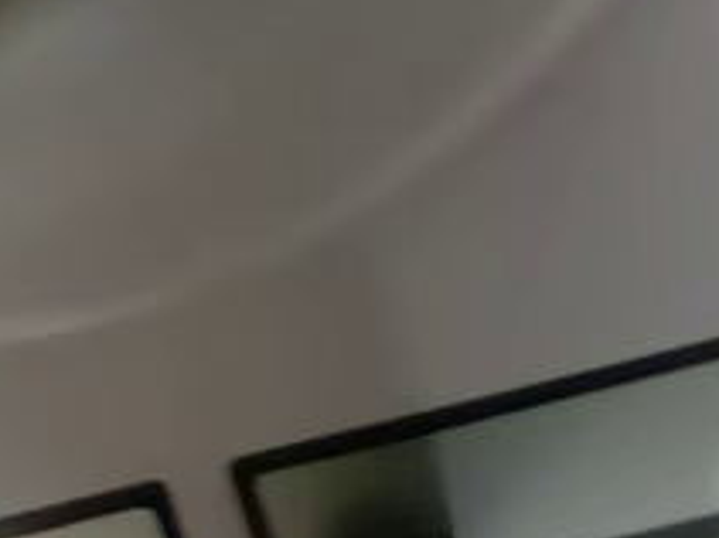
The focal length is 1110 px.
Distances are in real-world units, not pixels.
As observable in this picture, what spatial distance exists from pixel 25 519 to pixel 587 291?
0.052 meters

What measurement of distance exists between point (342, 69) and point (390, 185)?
0.011 meters

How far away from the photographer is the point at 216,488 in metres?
0.095

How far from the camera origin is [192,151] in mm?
81

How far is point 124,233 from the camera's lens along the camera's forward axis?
0.083 metres

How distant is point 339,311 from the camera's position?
3.58 inches

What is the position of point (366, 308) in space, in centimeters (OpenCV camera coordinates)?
(0.1, 0.3, 9.1)

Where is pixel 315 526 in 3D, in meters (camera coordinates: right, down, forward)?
(-0.004, 0.022, 0.095)

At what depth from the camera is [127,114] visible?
0.080 meters

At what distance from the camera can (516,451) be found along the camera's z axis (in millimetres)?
93

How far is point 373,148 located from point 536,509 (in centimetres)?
3.4

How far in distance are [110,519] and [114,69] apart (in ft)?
0.130

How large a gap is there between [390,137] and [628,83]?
20mm

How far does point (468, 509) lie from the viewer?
94 millimetres

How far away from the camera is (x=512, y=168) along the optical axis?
0.288ft

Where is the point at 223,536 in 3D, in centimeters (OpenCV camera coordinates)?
(-1.2, 2.3, 9.6)

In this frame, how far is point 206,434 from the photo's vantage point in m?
0.094

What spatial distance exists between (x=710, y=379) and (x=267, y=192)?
0.039m
